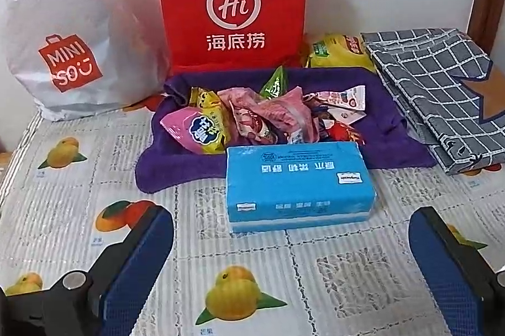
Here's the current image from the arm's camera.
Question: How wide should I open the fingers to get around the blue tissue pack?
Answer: Roughly 9.2 centimetres.

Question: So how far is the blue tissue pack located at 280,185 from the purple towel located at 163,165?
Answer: Roughly 15.3 centimetres.

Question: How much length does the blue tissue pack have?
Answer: Roughly 15.0 centimetres.

